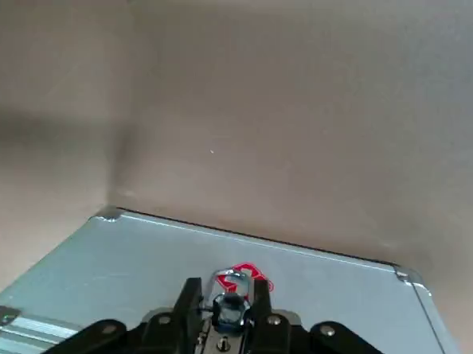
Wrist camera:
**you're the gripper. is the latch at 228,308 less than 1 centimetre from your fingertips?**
Nope

